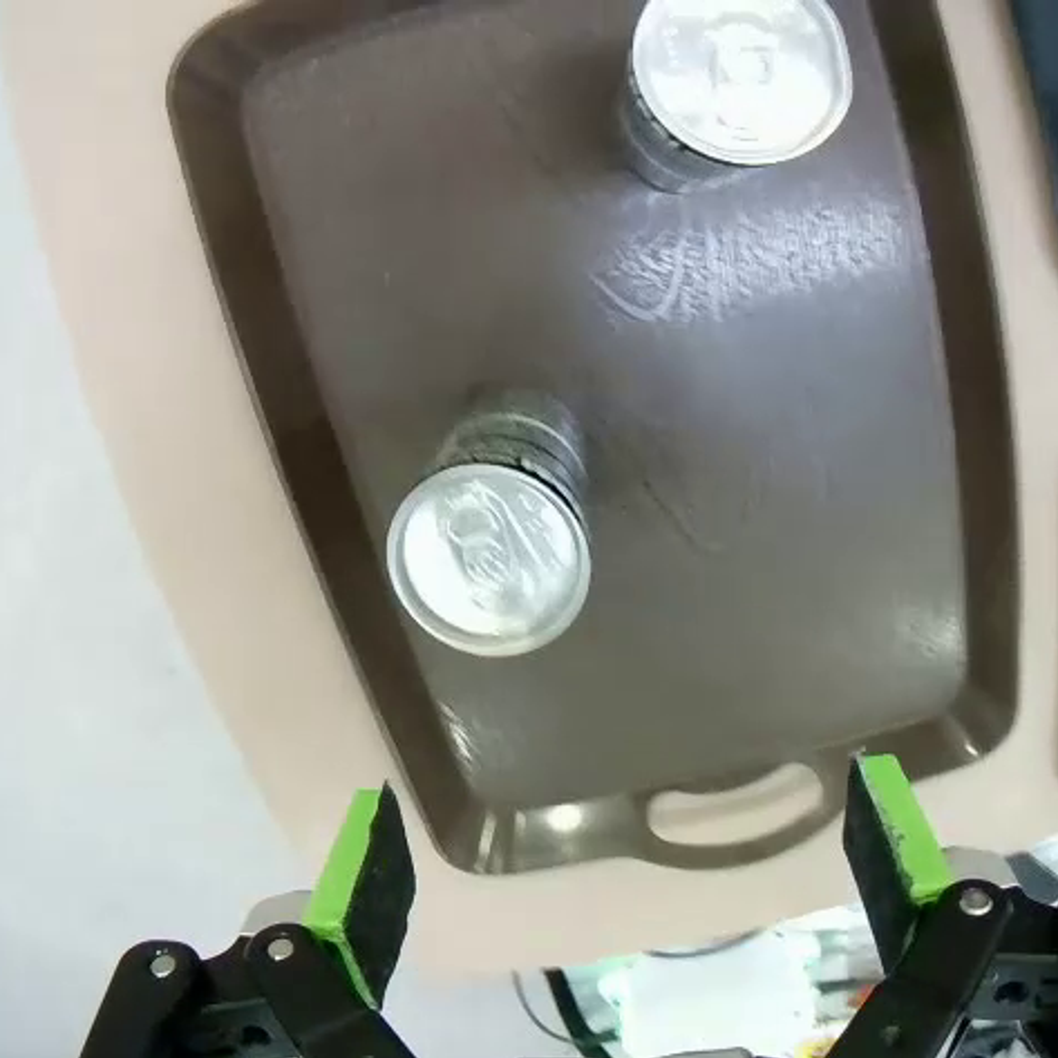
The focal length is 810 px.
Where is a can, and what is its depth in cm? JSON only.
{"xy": [488, 546], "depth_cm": 20.8}
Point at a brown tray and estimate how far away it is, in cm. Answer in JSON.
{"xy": [772, 352], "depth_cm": 30.2}
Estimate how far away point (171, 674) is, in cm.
36.0
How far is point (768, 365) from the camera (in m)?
0.30
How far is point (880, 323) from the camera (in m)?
0.30
